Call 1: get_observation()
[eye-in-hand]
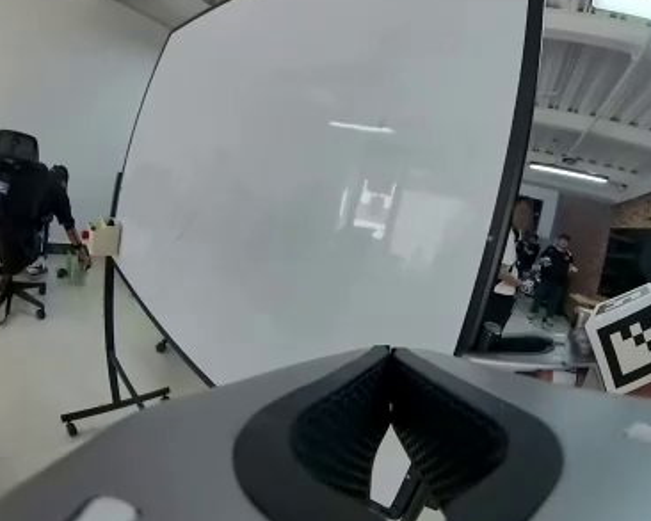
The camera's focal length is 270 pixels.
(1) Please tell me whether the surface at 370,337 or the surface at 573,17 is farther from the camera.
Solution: the surface at 573,17
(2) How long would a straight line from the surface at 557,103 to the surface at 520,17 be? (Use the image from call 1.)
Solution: 3.017 metres
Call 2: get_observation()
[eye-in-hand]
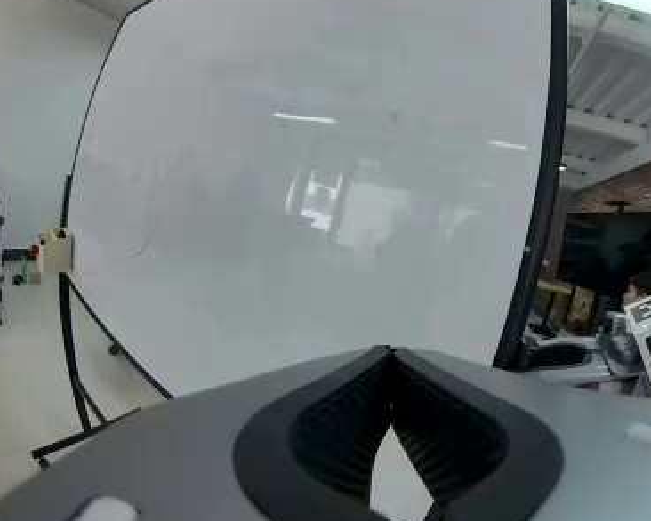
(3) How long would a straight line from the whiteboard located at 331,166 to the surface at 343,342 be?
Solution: 0.203 metres
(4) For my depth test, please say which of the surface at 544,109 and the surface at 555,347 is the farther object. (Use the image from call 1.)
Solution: the surface at 544,109
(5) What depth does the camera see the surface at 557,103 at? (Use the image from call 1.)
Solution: 1.824 metres
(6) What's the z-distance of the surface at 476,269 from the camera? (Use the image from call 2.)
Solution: 0.232 metres
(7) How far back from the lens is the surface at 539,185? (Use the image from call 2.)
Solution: 0.186 metres
